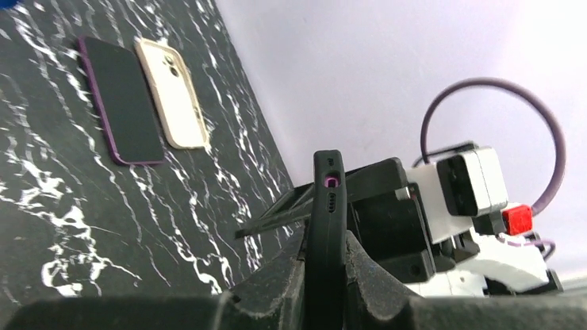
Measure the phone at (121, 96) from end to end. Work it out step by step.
Physical size ≈ 14.6 cm
Opposite edges: (104, 41), (142, 163)
Size in pixels = √((142 − 104)² + (163 − 41)²) = 128 px
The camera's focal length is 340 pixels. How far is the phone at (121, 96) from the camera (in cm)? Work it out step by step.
Distance from the camera = focal length × physical size / size in pixels = 340 × 14.6 / 128 = 38.8 cm
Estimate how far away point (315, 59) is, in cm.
73.1
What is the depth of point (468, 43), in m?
0.661
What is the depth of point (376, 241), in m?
0.258
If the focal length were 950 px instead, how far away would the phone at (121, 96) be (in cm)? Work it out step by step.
Distance from the camera = focal length × physical size / size in pixels = 950 × 14.6 / 128 = 108.4 cm
